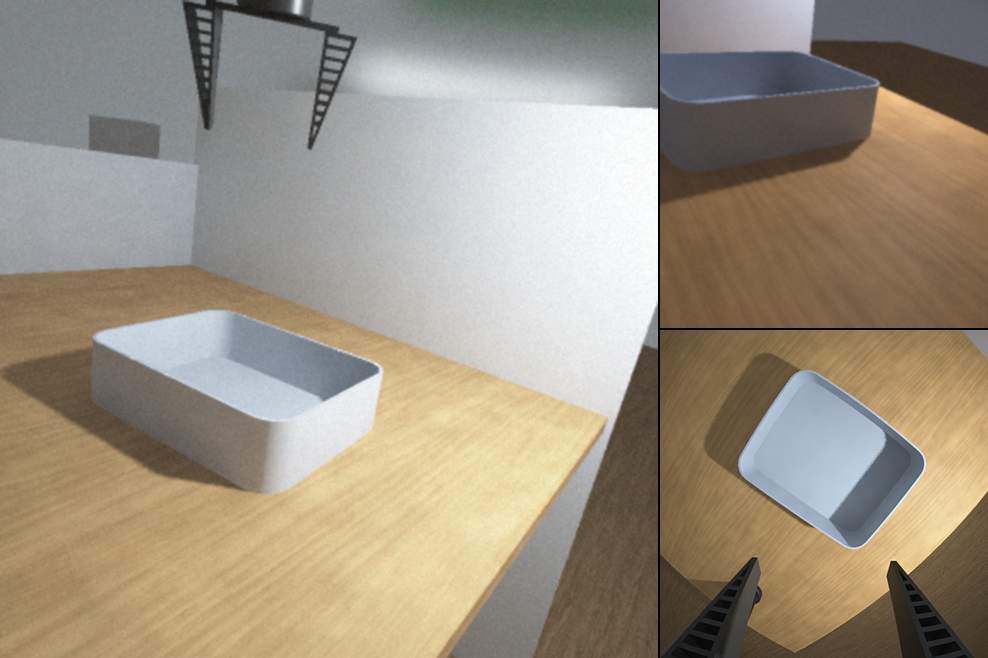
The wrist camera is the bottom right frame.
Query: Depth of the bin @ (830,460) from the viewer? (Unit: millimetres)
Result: Approximately 483 millimetres.
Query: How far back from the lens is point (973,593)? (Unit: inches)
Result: Around 52.8 inches.
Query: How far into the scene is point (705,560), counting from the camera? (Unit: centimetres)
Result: 57.7 centimetres from the camera.
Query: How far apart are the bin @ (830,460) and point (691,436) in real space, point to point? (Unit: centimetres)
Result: roughly 37.3 centimetres
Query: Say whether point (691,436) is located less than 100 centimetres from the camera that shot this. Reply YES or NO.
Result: YES
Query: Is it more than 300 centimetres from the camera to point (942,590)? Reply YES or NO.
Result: NO
